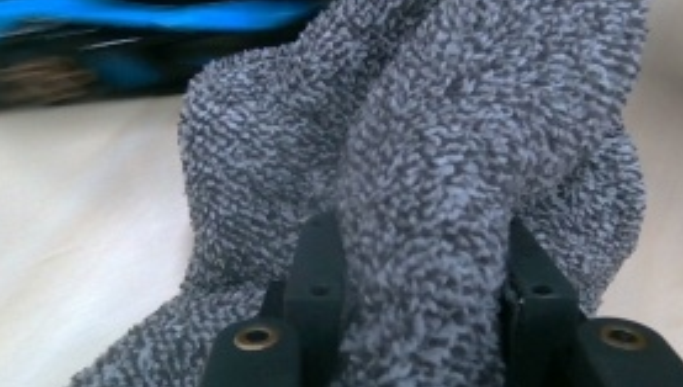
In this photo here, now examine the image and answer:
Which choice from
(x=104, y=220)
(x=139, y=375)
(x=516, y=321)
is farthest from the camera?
(x=104, y=220)

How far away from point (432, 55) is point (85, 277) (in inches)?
3.76

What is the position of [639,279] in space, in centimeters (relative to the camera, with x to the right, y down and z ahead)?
(9.4, 2.7, 16.3)

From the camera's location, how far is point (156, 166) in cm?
14.3

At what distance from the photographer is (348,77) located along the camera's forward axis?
8.9cm

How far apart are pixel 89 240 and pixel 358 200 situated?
8.6 centimetres

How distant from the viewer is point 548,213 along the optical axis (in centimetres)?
8.8

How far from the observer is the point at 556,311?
60 mm

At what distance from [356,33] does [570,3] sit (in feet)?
0.11

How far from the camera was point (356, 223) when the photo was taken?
2.80 inches

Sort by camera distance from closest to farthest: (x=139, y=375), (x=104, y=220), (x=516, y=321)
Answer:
(x=516, y=321), (x=139, y=375), (x=104, y=220)

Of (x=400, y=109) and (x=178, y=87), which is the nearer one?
(x=400, y=109)

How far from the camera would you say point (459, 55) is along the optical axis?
0.08 metres

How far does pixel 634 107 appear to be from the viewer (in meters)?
0.20

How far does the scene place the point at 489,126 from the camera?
0.07 m

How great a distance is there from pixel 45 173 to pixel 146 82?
34 mm

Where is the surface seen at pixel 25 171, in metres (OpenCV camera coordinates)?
(-0.078, -0.005, 0.134)

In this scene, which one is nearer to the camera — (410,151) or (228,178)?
(410,151)

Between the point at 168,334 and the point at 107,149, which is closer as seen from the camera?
the point at 168,334

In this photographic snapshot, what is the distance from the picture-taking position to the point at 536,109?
0.07 m

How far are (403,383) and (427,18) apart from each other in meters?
0.06

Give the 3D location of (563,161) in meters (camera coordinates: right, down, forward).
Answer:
(0.031, -0.004, 0.074)

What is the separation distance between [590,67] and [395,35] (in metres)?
0.03
